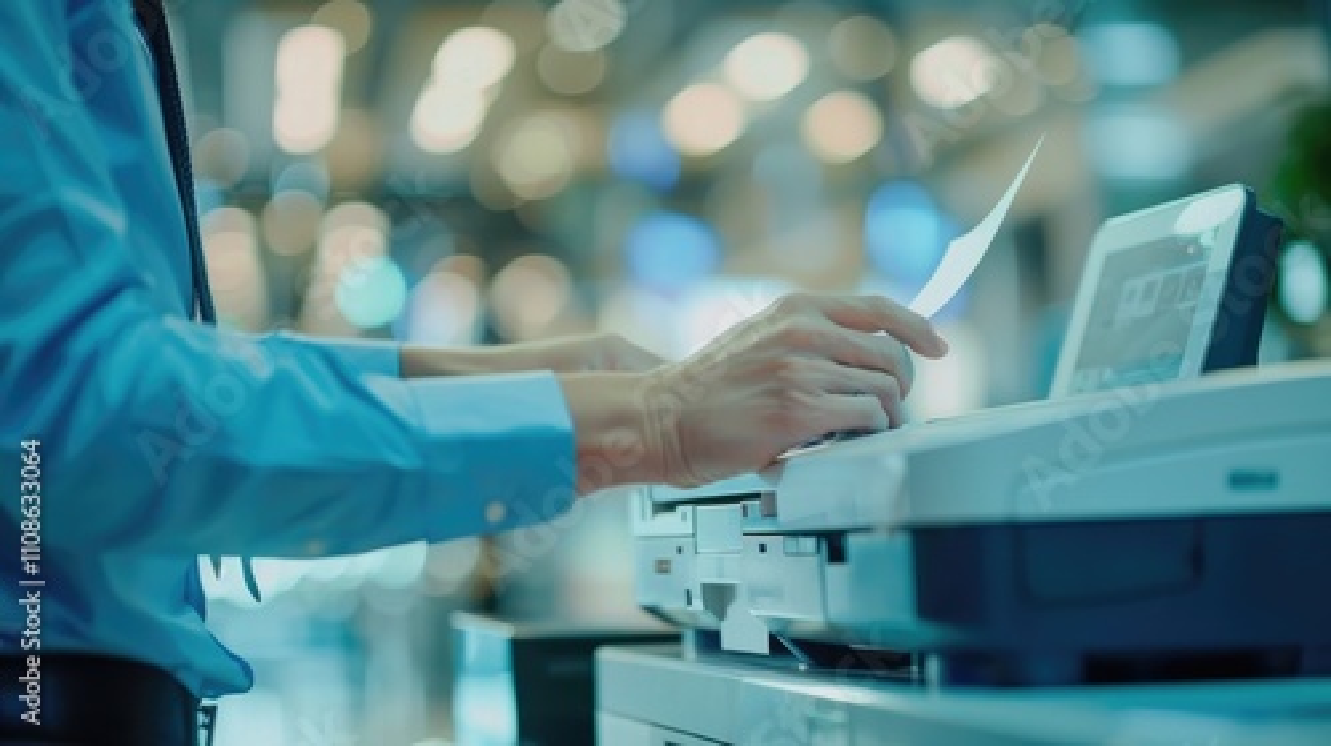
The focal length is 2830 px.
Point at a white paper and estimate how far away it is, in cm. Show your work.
Location: (967, 251)
Endpoints: (922, 315), (1042, 137)
Apparent size = √((1042 − 922)² + (315 − 137)²) = 215 px
Physical size ≈ 12.0 cm
Distance = focal length × physical size / apparent size = 2830 × 12.0 / 215 = 158.0 cm
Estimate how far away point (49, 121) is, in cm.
132.7
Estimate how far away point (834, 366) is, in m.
1.427
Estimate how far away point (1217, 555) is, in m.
1.305
